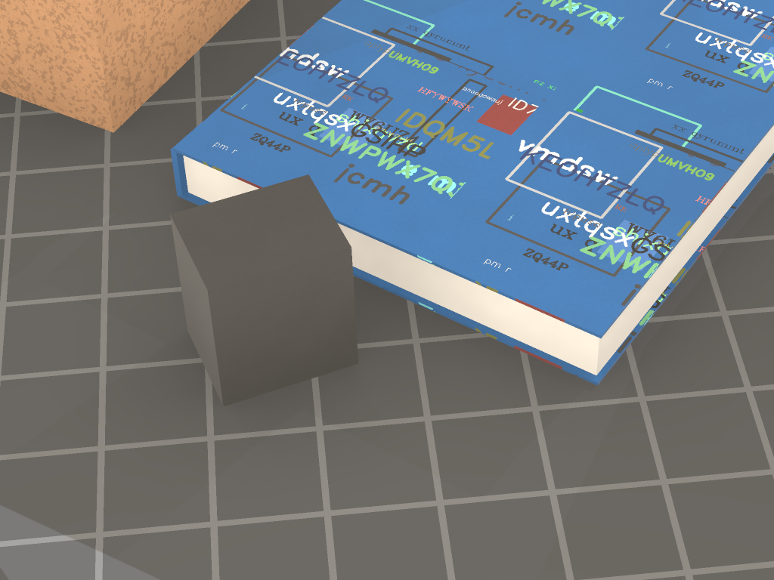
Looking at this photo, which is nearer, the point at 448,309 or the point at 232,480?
the point at 232,480

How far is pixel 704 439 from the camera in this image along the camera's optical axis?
0.445 meters

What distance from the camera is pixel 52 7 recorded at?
513mm

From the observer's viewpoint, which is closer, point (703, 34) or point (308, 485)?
point (308, 485)

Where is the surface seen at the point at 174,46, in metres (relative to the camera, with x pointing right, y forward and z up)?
(-0.063, 0.549, 0.073)

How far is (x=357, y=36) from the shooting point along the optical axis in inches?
21.06

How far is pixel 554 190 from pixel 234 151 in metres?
0.088

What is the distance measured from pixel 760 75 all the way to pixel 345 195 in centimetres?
12.5

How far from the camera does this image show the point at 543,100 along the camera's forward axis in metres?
0.512

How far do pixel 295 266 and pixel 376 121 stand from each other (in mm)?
85

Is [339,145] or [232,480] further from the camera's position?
[339,145]

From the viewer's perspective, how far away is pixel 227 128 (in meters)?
0.507

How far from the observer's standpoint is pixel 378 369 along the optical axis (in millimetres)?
465

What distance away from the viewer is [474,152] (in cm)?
49.6

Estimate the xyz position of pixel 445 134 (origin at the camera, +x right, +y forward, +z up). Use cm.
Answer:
(1.6, 50.2, 4.2)

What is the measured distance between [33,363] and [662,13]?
0.688 ft

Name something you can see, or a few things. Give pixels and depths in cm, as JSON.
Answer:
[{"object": "block", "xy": [267, 288], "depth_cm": 43.6}]

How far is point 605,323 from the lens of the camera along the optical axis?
0.449 m
